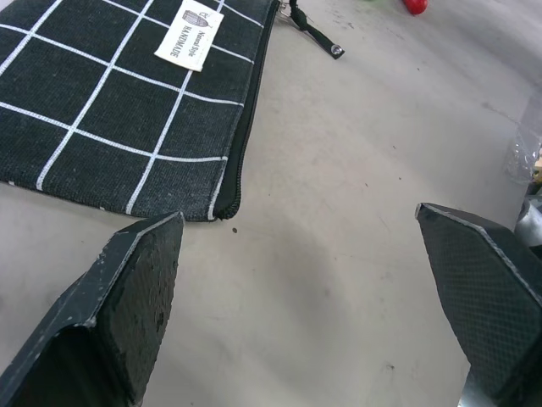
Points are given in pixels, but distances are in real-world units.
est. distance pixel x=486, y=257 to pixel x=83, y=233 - 11.9cm
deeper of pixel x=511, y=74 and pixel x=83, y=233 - pixel x=511, y=74
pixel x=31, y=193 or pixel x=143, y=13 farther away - pixel x=143, y=13
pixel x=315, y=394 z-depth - 11.5cm
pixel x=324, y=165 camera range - 16.9cm
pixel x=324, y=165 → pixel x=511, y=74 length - 23.4cm
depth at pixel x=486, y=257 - 6.8cm
